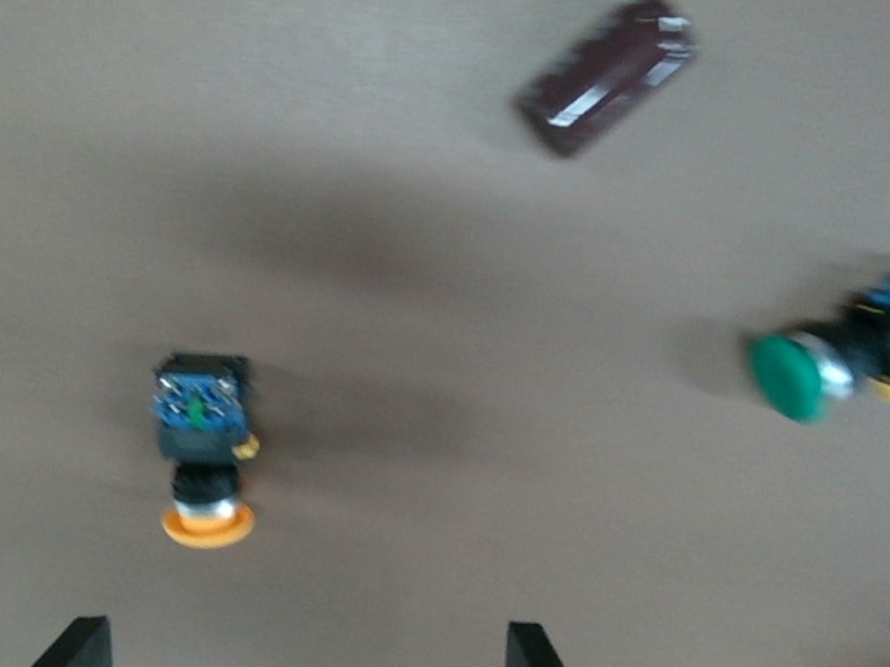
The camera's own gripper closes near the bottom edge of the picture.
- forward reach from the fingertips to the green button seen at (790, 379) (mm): 107
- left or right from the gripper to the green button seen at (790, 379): right
